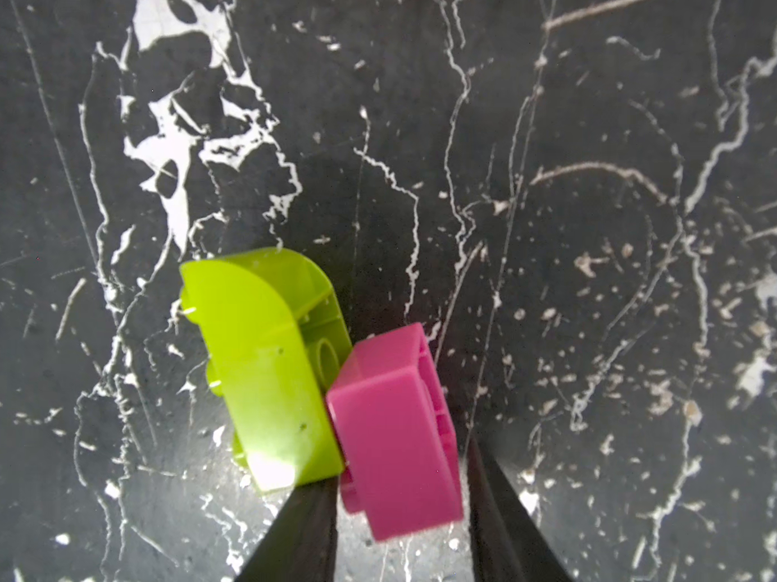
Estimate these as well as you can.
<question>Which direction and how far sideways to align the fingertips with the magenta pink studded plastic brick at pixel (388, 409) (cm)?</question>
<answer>0.4 cm to the left to line up with the magenta pink studded plastic brick at pixel (388, 409).</answer>
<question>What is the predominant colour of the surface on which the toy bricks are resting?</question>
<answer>The surface is predominantly black.</answer>
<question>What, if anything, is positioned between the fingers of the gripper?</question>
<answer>A pink plastic toy brick is positioned between the gripper's fingers.</answer>
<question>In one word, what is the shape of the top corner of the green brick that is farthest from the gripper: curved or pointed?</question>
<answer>Curved</answer>
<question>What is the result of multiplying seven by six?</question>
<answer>Forty-two</answer>
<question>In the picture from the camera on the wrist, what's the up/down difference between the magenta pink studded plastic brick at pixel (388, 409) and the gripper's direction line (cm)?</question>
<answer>Around 3.2 cm up, I think.</answer>
